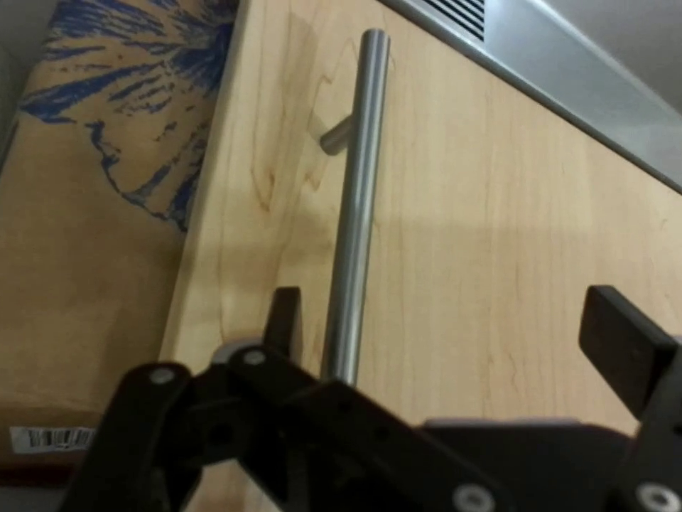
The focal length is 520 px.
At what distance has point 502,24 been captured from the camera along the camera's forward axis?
11.65 inches

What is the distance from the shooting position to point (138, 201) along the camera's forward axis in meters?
0.189

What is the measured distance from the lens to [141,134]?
0.639ft

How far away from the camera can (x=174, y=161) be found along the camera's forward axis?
7.85 inches

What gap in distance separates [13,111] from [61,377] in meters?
0.202

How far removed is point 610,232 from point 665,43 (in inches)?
5.75

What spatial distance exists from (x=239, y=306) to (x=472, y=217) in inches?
5.05

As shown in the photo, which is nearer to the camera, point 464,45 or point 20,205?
point 20,205

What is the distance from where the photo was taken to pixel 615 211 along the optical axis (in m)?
0.330

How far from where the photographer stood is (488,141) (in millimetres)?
273

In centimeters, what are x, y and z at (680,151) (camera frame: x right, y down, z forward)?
(26.0, -8.0, 39.8)

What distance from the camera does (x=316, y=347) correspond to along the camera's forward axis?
0.622 ft

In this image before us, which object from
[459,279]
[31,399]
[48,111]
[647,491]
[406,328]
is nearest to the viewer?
[647,491]

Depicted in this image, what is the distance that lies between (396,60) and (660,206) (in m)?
0.238

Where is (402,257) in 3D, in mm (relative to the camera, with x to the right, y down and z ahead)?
(26, 1, 222)

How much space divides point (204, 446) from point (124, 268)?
0.089 meters

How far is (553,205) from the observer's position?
293 mm

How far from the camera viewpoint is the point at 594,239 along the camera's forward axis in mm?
308

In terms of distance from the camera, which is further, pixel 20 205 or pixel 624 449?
pixel 20 205

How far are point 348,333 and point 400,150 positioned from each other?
10.7cm

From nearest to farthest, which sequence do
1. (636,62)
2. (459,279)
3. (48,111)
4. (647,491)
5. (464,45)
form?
(647,491), (48,111), (459,279), (464,45), (636,62)

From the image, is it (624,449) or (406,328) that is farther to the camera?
(406,328)

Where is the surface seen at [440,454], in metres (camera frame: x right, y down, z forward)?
(0.015, 0.030, 0.078)
